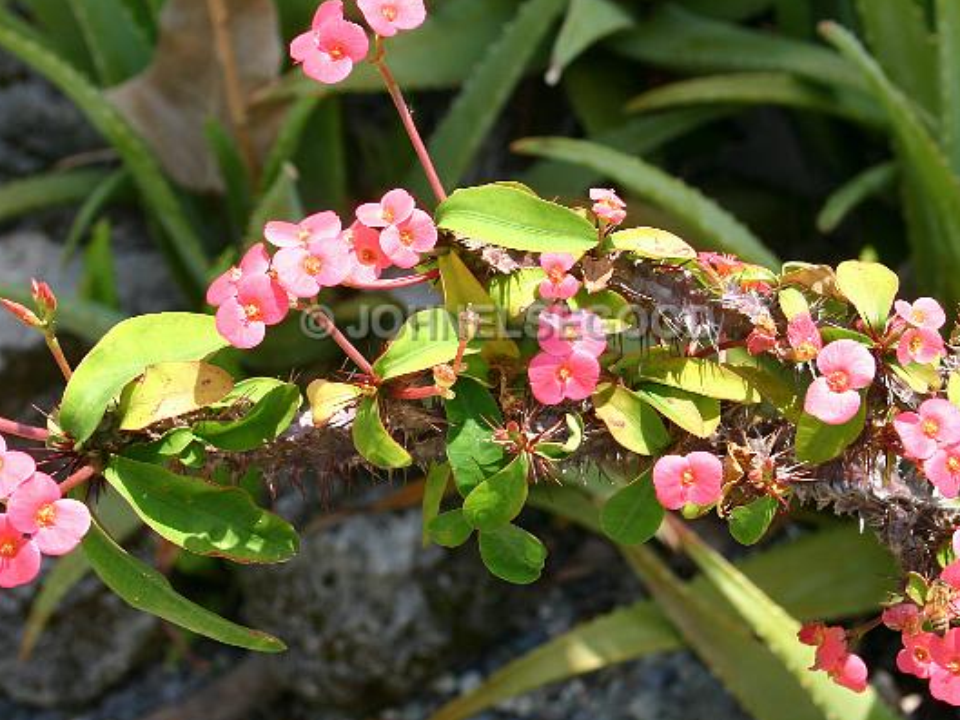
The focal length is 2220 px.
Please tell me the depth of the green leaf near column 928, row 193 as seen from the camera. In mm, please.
584 millimeters

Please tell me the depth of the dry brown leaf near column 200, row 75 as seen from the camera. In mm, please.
658 millimeters

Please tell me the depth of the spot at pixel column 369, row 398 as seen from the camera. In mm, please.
388 millimeters

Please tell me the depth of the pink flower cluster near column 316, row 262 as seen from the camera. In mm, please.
381 millimeters

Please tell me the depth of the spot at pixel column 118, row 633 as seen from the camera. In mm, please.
688 millimeters

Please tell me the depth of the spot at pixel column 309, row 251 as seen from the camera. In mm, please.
383 millimeters

